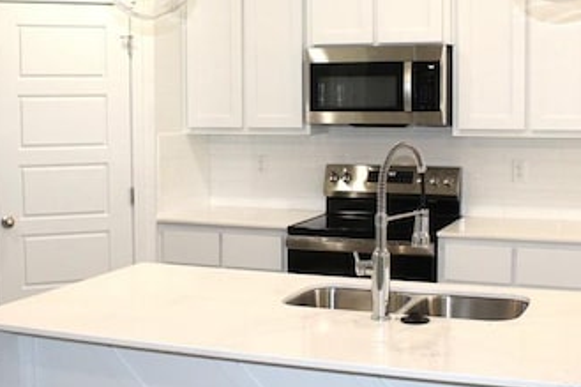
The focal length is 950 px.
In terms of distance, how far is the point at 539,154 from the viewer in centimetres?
476

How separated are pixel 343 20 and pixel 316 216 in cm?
103

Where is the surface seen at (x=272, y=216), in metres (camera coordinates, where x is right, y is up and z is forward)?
(-0.09, -0.12, 4.96)

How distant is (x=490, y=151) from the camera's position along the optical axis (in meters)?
4.84

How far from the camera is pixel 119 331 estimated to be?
8.43ft

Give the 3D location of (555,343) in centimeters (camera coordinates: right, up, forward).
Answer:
(67, -38, 240)

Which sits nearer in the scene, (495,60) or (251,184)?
(495,60)

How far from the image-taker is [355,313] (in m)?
2.79

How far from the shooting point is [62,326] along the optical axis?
263 centimetres

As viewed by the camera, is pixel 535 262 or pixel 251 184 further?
pixel 251 184

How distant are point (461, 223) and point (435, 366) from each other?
8.01 ft

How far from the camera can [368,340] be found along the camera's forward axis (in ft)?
8.13

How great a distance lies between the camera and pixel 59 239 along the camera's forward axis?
15.4ft

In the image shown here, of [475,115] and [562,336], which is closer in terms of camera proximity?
[562,336]

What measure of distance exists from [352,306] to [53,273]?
2.15 m

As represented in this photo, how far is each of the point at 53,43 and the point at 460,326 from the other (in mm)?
2804

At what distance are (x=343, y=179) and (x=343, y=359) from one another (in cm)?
279

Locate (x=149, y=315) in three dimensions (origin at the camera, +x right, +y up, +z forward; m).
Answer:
(-0.41, -0.35, 2.74)

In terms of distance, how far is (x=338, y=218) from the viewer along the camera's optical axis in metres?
4.90

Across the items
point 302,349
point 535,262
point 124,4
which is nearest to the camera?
point 302,349

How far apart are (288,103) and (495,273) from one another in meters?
1.39

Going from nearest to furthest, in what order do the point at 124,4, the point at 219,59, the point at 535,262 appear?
the point at 124,4 < the point at 535,262 < the point at 219,59

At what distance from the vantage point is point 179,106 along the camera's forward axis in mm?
5103
